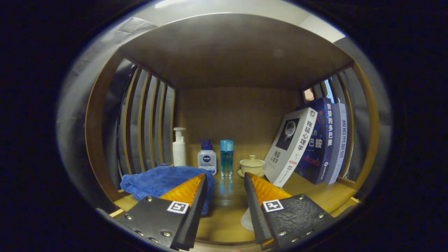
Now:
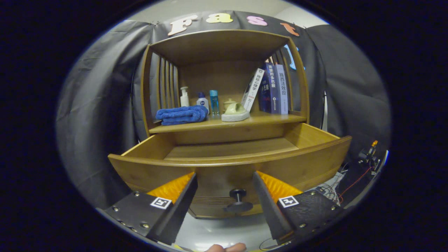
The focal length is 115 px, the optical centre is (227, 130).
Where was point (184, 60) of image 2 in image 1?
[184, 79]
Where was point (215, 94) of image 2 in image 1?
[229, 148]
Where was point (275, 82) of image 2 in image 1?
[333, 137]
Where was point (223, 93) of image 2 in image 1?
[242, 142]
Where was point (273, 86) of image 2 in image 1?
[329, 143]
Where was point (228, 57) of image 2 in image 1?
[254, 80]
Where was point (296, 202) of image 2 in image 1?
on the gripper
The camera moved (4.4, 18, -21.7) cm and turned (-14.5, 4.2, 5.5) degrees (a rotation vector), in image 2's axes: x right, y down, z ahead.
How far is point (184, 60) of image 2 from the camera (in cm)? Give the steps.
In image 1: (184, 79)
Lens distortion: too large to triangulate
Depth by eye ≈ 48.4 cm
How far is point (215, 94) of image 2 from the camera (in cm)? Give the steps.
In image 1: (229, 148)
Lens distortion: too large to triangulate
Depth by eye ≈ 54.9 cm
